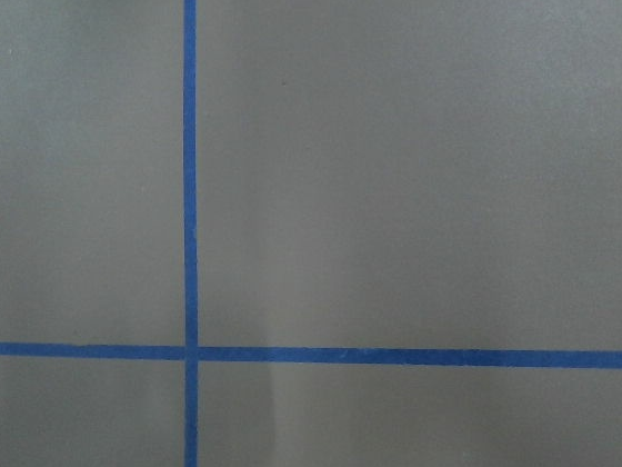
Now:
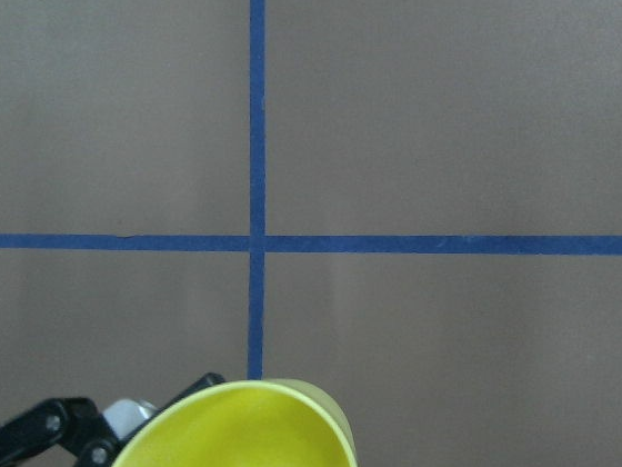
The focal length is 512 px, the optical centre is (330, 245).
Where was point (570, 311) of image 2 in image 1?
[448, 415]
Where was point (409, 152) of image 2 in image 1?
[315, 276]
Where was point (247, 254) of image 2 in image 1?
[183, 362]
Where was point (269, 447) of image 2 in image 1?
out of view
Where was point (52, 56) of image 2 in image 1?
[19, 186]
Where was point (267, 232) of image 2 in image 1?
[199, 344]
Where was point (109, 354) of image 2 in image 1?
[66, 451]
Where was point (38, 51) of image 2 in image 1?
[7, 182]
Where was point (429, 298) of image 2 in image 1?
[334, 402]
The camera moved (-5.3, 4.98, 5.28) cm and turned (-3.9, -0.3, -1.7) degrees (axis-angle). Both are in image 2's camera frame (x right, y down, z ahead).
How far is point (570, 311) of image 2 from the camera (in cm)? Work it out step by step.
Same point in image 1: (448, 415)
Lens distortion: small
Without the rotation = (448, 415) rotated by (3.9, 0.3, 1.7) degrees = (444, 381)
Parallax in x = 444 - 570 = -126 px
Pixels from centre = 444 - 330 = 114 px
Depth = (focal length * move right - pixels from centre * move ahead) / parallax = (512 * (-5.3) - 114 * 5.28) / (-126) = (-2713.6 - 601.92) / (-126) = -3315.52 / (-126) = 26.3 cm
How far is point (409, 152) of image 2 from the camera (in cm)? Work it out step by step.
Same point in image 1: (315, 276)
Lens distortion: small
Without the rotation = (315, 276) rotated by (3.9, 0.3, 1.7) degrees = (317, 241)
Parallax in x = 317 - 409 = -92 px
Pixels from centre = 317 - 330 = -13 px
Depth = (focal length * move right - pixels from centre * move ahead) / parallax = (512 * (-5.3) - (-13) * 5.28) / (-92) = (-2713.6 - (-68.64)) / (-92) = -2644.96 / (-92) = 28.7 cm
